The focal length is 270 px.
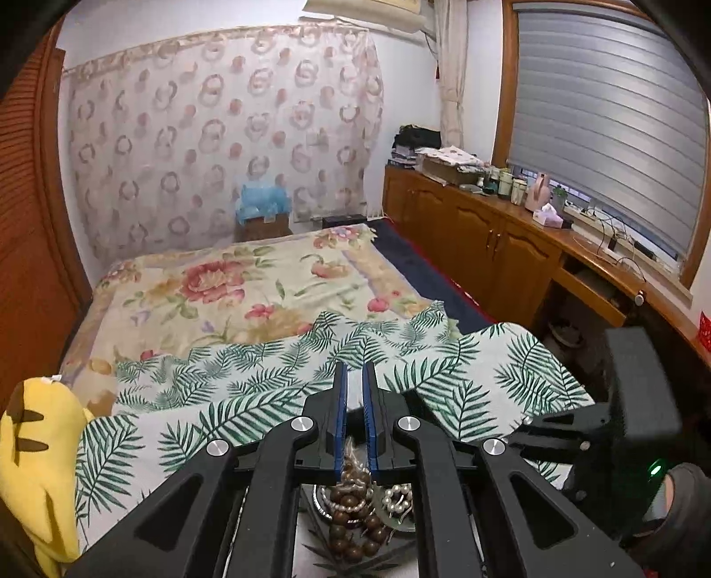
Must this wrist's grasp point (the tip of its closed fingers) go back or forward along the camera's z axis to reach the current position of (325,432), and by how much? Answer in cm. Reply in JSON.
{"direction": "back", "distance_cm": 5.1}

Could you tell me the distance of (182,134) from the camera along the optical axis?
4.086ft

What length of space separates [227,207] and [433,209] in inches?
55.93

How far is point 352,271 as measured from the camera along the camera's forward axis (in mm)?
1063

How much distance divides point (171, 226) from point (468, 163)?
2.014 metres

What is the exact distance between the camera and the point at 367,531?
16.9cm

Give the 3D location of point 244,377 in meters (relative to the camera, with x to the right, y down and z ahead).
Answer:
(-0.258, 0.174, 0.581)

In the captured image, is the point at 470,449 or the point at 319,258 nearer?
the point at 470,449

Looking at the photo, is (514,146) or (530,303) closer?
(530,303)

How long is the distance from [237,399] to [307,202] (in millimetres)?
1875

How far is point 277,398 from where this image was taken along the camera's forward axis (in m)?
0.280

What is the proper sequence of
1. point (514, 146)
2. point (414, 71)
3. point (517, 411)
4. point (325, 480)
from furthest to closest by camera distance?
point (414, 71) > point (514, 146) > point (517, 411) > point (325, 480)

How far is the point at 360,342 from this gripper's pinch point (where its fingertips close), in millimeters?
516

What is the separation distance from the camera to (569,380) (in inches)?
12.24

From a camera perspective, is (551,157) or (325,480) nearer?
(325,480)

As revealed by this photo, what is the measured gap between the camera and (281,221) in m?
1.705

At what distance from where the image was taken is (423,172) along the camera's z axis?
1.715 m

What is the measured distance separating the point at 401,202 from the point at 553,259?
125.6cm

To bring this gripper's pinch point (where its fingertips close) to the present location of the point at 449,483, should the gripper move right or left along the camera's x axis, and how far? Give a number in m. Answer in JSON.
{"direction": "right", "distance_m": 0.024}

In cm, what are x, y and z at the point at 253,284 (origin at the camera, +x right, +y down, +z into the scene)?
(-37.4, -6.6, 96.1)

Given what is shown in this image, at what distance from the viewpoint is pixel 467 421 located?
26.9 centimetres

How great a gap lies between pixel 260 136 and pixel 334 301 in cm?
140.4

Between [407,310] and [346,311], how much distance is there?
20.0 cm

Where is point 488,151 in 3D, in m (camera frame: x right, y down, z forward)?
(0.942, -1.069, 1.558)

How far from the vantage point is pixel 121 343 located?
2.006 feet

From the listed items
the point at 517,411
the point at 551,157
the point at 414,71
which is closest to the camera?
the point at 517,411

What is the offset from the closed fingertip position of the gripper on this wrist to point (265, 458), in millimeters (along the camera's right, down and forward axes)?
(-25, 8, -67)
